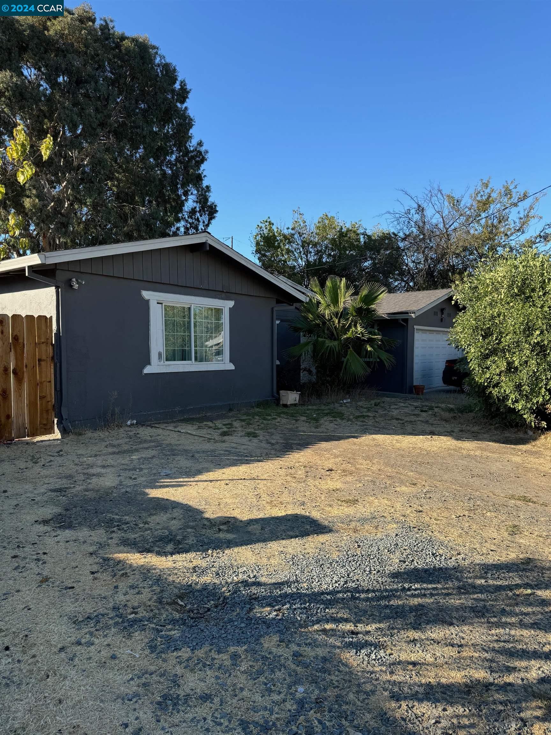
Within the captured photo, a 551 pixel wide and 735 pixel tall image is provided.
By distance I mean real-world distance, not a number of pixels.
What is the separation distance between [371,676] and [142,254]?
8259 mm

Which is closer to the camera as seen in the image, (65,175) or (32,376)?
(32,376)

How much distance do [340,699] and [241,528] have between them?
205 cm

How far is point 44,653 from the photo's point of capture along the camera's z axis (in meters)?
2.44

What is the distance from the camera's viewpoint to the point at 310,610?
9.43ft

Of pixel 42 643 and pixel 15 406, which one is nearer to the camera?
pixel 42 643

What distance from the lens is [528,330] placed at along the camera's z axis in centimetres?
807

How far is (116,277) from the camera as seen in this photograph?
8.74 meters

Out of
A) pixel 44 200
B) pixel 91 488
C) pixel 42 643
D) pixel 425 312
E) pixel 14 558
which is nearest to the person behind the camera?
pixel 42 643

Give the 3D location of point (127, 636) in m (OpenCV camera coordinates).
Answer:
(-0.78, 1.42, 2.59)

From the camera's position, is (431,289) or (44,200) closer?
(44,200)

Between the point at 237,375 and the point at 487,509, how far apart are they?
24.0 ft

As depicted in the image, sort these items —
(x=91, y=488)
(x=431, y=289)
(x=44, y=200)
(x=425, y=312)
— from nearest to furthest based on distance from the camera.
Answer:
(x=91, y=488), (x=425, y=312), (x=44, y=200), (x=431, y=289)

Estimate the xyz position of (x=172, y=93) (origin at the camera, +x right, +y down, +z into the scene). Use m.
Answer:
(-4.89, -13.02, 23.22)

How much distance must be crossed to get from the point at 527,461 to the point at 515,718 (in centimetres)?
556

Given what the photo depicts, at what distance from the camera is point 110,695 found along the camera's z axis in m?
2.16

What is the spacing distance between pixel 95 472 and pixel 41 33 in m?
20.5

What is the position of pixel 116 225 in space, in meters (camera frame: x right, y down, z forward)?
(-7.06, -6.31, 21.70)

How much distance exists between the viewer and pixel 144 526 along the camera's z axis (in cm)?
415

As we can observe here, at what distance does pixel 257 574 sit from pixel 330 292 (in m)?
10.6

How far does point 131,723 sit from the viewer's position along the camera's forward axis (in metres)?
2.01

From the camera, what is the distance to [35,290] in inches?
331

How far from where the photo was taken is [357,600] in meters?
2.98
